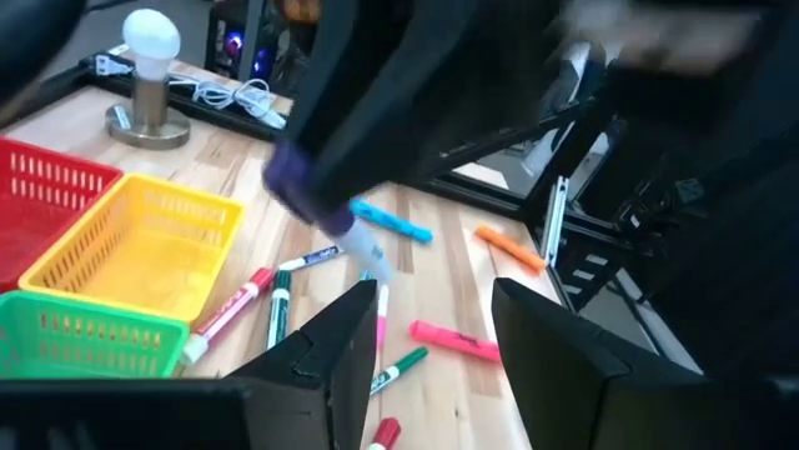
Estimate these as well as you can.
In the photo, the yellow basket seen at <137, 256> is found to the left of the gripper.
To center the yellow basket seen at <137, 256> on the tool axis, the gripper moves 0.263 m left and 0.100 m down.
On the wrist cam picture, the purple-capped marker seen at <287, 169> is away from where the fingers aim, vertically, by 0.032 m up.
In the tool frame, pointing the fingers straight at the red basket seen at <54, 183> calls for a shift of 0.341 m left and 0.033 m down.
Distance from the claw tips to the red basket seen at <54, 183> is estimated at 0.438 m.
